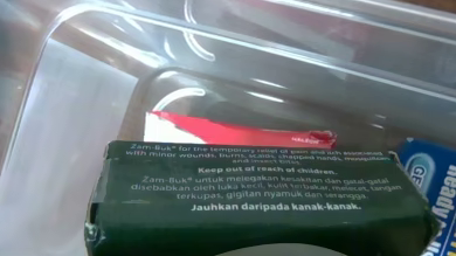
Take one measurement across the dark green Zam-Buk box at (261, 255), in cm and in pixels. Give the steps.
True span ≈ 6.3 cm
Endpoints: (89, 255), (419, 255)
Apparent span = 419 - 89 = 330 px
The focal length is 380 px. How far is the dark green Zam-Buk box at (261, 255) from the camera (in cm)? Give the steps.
Depth = focal length * true span / apparent span = 380 * 6.3 / 330 = 7.3 cm
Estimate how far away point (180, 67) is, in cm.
17.9
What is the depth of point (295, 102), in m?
0.168
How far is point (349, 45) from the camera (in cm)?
16.4
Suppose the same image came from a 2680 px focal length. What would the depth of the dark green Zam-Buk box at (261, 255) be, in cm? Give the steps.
Depth = focal length * true span / apparent span = 2680 * 6.3 / 330 = 51.2 cm
